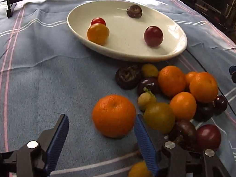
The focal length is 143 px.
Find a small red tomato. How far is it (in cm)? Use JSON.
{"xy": [98, 20], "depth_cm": 26.3}
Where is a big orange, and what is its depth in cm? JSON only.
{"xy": [114, 115], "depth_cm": 13.1}
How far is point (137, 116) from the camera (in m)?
0.114
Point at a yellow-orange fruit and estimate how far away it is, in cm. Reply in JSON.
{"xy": [97, 33], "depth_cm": 23.5}
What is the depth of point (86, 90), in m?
0.189
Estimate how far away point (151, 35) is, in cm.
24.4
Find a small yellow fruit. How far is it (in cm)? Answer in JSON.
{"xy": [139, 175], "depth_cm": 10.3}
